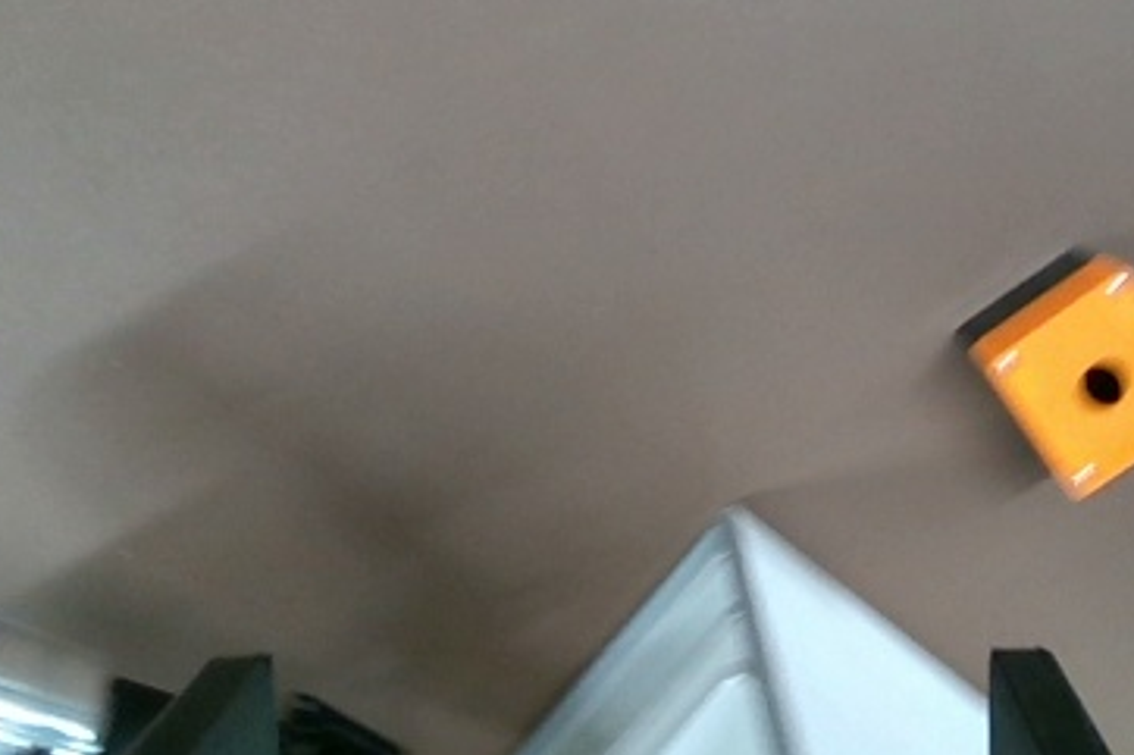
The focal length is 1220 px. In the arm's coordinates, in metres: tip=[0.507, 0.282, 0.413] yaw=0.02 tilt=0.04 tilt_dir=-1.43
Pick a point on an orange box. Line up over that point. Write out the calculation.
Orange box: pixel (1076, 346)
Going straight down, the gripper lands at: (676, 227)
Offset right in the picture ≈ 0.173 m
Offset up in the picture ≈ -0.044 m
Picture right, in the arm's axes = (cos(yaw), sin(yaw)) = (cos(0.02), sin(0.02)) = (1.000, 0.020)
Picture up, in the arm's axes = (-sin(yaw), cos(yaw)) = (-0.020, 1.000)
Move = offset right · picture right + offset up · picture up = 0.173 · (1.000, 0.020) + (-0.044) · (-0.020, 1.000) = (0.174, -0.041) m
New position = tip + move = (0.507, 0.282) + (0.174, -0.041) = (0.681, 0.241) m
Length of the move = √(0.174² + (-0.041)²) = 0.179 m
Lined up already (within 0.02 m)? 0.179 ≥ 0.02, so no
